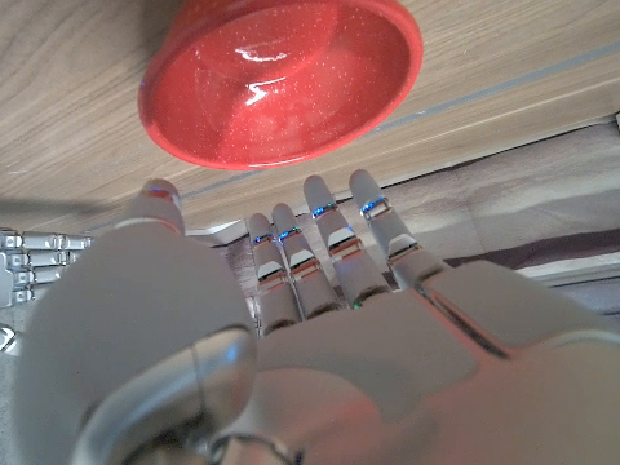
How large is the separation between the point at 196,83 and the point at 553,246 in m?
0.588

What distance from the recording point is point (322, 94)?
21.7 cm

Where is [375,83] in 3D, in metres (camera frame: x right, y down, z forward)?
(0.040, -0.088, 0.195)

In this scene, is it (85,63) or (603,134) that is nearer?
(85,63)

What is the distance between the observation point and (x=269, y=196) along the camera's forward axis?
0.542m

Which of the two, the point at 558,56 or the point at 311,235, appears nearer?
the point at 558,56

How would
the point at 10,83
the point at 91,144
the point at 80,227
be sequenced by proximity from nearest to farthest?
the point at 10,83, the point at 91,144, the point at 80,227

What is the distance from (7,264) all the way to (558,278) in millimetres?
767

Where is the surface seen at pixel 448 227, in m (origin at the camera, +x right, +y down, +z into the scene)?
(0.251, -0.007, 0.571)

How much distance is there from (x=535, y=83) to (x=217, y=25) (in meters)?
0.387

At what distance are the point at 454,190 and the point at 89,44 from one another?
0.585 m

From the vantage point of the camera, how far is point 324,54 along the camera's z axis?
0.660ft

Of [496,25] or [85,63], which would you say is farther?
[496,25]

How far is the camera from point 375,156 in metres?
0.470

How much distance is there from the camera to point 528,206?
1.799 feet

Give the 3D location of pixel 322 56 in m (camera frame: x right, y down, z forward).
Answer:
(0.007, -0.110, 0.202)

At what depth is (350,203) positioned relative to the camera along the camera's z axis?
0.637 metres

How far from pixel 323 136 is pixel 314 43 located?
0.058m

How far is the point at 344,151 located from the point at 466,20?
20.1 centimetres

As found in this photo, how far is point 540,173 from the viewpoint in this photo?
1.827ft

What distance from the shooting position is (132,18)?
146 millimetres

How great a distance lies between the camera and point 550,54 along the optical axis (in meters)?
0.304

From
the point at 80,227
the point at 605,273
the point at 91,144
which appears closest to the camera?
the point at 91,144
